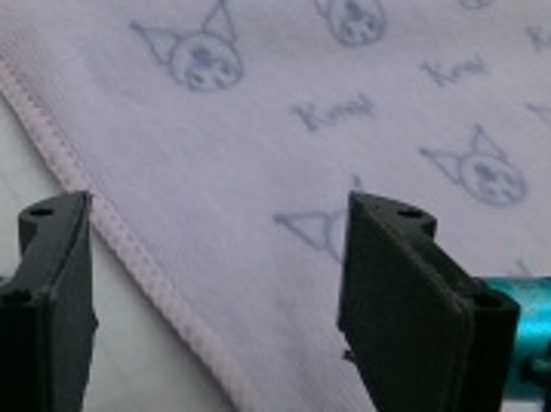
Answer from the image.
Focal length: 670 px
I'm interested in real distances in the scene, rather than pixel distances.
How far from pixel [183, 23] is pixel [543, 225]?
~112 mm
Check whether pixel [524, 155] lies at a greater depth than pixel [220, 66]. (Y/N)
Y
If you measured straight from pixel [220, 66] to pixel [146, 253] with a ruler, what would you get?
~66 mm
